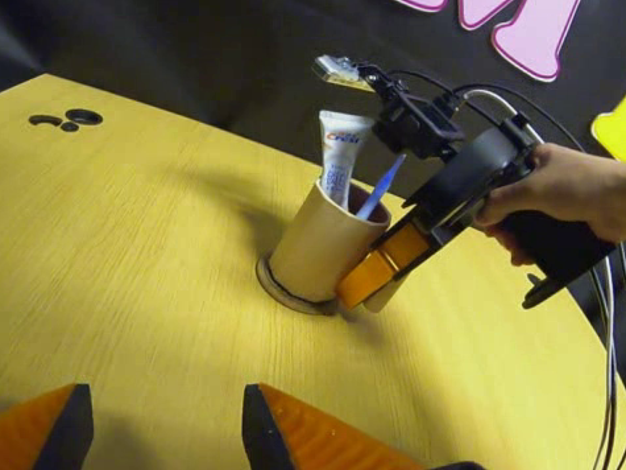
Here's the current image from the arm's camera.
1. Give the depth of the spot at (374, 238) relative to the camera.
Looks like 359 mm.
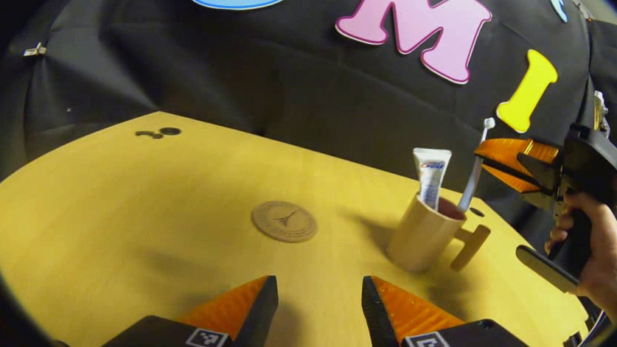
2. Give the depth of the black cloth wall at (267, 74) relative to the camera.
Looks like 500 mm.
